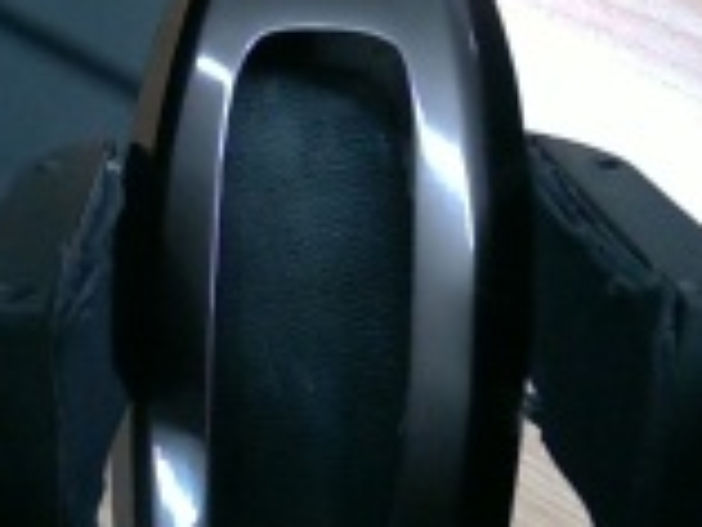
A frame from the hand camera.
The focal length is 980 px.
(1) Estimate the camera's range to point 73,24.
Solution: 327 millimeters
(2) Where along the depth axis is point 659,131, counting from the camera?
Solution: 357 millimeters
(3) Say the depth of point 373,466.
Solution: 86 millimeters
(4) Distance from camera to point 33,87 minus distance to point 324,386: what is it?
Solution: 241 millimeters
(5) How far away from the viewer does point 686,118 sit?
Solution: 358 millimeters
